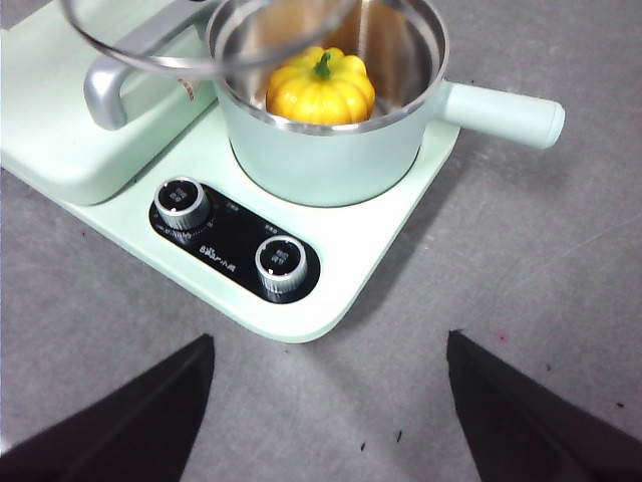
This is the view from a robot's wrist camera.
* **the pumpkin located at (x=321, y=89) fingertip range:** 0.239 m.
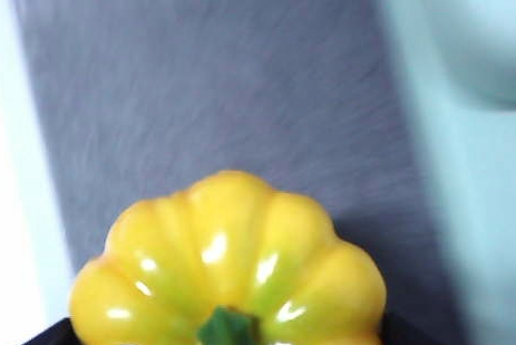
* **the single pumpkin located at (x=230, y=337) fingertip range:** 0.023 m.
